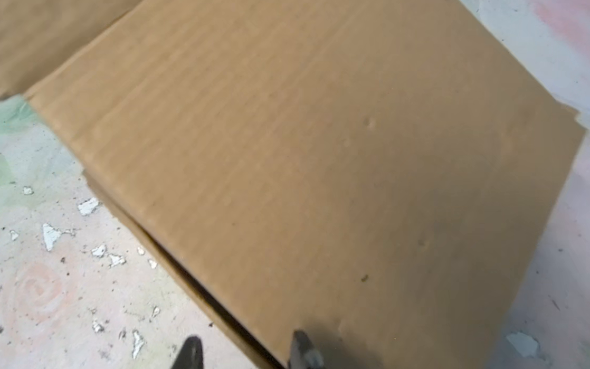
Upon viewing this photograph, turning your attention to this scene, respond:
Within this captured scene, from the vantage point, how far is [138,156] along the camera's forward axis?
0.308 ft

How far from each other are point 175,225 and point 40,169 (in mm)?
164

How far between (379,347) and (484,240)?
5.5 centimetres

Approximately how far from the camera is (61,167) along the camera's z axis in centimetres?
20.3

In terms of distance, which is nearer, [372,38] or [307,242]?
[307,242]

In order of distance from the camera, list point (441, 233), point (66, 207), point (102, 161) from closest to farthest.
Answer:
1. point (102, 161)
2. point (441, 233)
3. point (66, 207)

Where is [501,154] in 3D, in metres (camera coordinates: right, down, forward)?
(0.078, -0.012, 0.151)

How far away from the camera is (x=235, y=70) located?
0.367ft

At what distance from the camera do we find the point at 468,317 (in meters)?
0.130

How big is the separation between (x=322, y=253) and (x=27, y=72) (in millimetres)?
94

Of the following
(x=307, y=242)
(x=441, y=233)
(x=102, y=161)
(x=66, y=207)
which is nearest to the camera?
(x=102, y=161)

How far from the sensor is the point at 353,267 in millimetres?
118

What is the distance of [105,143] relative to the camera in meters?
0.089

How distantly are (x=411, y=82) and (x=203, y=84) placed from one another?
8.3 cm

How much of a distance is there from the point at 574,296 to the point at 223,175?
0.181 metres

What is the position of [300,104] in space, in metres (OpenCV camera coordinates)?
(0.001, -0.026, 0.121)

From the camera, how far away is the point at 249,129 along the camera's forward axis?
0.111 meters

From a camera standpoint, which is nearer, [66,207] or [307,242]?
[307,242]

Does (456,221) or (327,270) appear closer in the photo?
(327,270)

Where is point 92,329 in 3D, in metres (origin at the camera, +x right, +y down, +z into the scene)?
(-0.098, 0.065, 0.166)

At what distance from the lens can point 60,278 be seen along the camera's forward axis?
0.571 feet

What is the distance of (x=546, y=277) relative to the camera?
7.79 inches

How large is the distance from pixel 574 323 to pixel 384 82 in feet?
0.458
